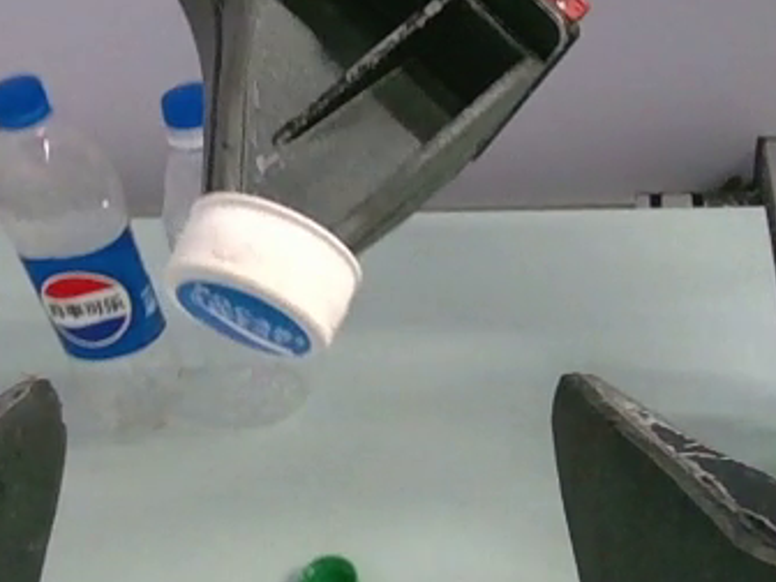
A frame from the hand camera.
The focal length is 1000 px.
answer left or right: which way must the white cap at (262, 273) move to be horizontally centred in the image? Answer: right
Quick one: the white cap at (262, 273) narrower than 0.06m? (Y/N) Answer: Y
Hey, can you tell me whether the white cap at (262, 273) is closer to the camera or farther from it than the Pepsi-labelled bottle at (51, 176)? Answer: closer
